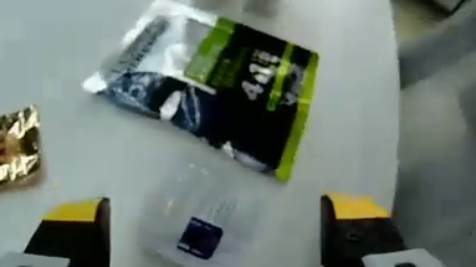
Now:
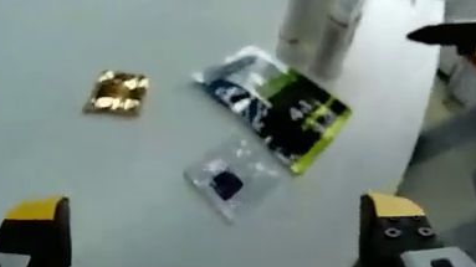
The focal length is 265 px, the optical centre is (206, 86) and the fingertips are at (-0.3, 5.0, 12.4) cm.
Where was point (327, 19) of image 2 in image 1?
out of view
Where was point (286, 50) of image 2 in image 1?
out of view
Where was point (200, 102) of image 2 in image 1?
[114, 121]
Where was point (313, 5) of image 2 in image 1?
out of view
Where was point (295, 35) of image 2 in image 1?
out of view
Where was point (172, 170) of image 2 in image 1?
[121, 246]
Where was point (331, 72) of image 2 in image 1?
[275, 6]
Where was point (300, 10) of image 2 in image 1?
out of view
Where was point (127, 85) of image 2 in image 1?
[14, 134]
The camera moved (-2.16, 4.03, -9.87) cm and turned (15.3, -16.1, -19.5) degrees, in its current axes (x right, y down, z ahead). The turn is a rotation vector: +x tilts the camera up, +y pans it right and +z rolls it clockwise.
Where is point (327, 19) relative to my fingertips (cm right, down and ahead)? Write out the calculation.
Same point in image 1: out of view, so can't triangulate
Estimated depth ≈ 27.7 cm
Right of the camera ≈ 14.0 cm
Down from the camera ≈ -7.9 cm
From the fingertips = (right, down, depth) − fingertips = (14.0, -7.9, 27.7) − (-0.3, 5.0, 12.4) = (14.3, -12.9, 15.3) cm
Between the fingers? no
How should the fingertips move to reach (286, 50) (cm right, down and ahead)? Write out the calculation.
Same point in image 1: out of view, so can't triangulate
Estimated depth ≈ 32.7 cm
Right of the camera ≈ 10.2 cm
Down from the camera ≈ -4.7 cm
From the fingertips = (right, down, depth) − fingertips = (10.2, -4.7, 32.7) − (-0.3, 5.0, 12.4) = (10.5, -9.7, 20.3) cm
Between the fingers? no
